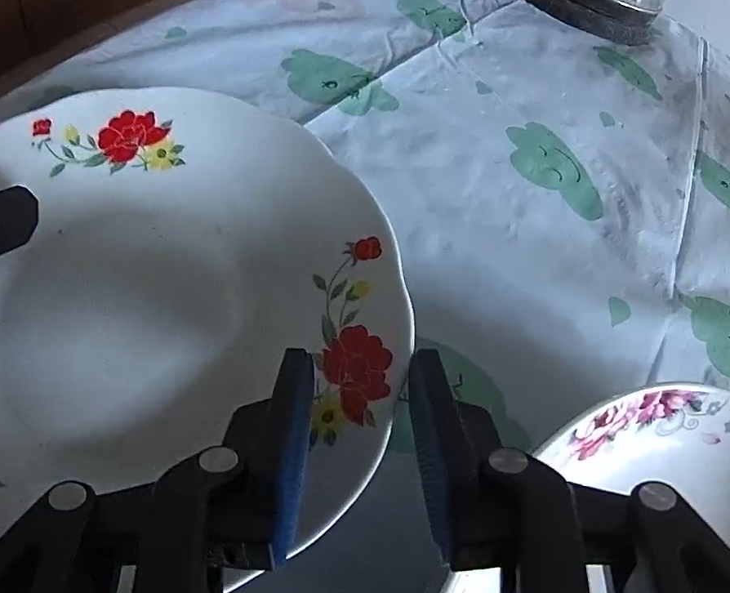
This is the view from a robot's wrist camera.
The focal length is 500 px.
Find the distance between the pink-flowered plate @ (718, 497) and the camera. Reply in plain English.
The camera is separated from the pink-flowered plate @ (718, 497) by 14.1 centimetres.
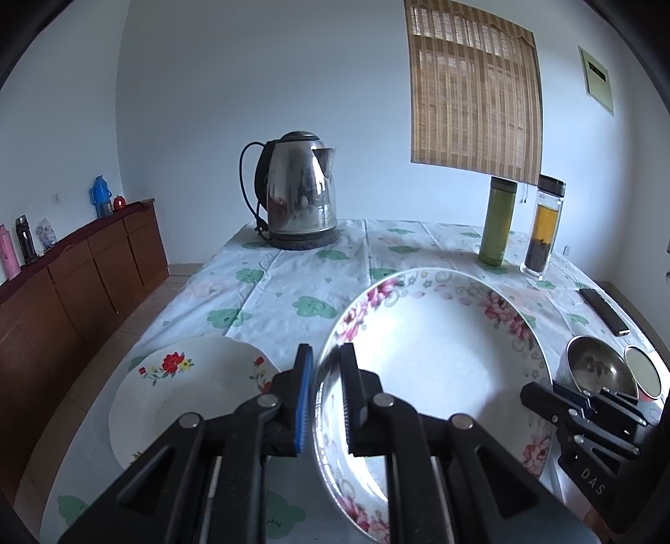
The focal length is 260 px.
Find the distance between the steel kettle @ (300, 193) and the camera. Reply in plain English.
The camera is separated from the steel kettle @ (300, 193) by 49.9 centimetres.
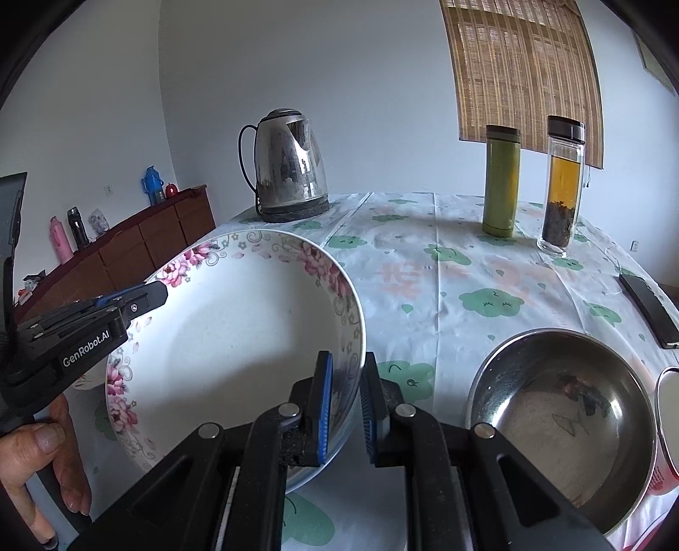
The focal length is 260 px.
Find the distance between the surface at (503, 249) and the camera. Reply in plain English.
The camera is separated from the surface at (503, 249) by 33.0 centimetres.
